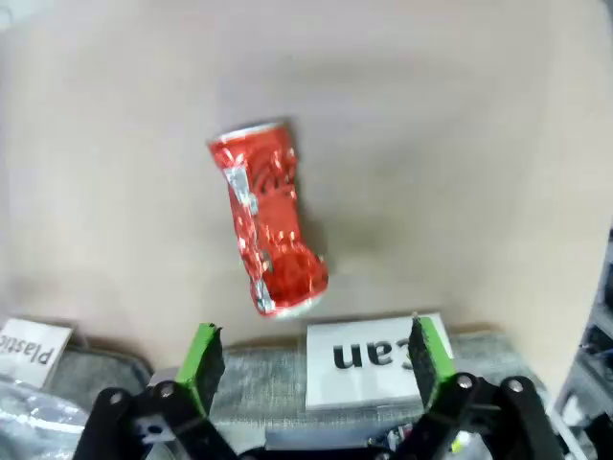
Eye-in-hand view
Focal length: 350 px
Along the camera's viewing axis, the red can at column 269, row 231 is 21.8 centimetres out.
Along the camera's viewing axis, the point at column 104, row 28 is 20.9 centimetres out.
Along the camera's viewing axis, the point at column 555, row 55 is 20.5 centimetres out.
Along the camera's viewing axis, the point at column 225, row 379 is 25.0 centimetres out.
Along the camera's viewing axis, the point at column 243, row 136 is 19.2 centimetres out.
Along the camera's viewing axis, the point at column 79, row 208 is 25.5 centimetres out.
